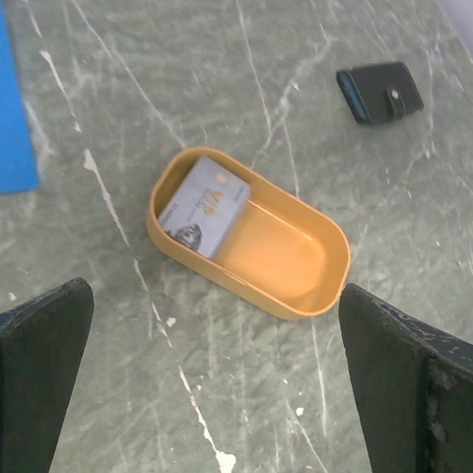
Straight-line range from the fingertips to the orange oval dish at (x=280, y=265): 10.8 inches.
Centering the tool tip on the silvery credit card calls for a sideways translation of 0.7 inches left.
Ignoring sideways offset, the silvery credit card is ahead of the fingertips along the tool axis by 7.0 inches.
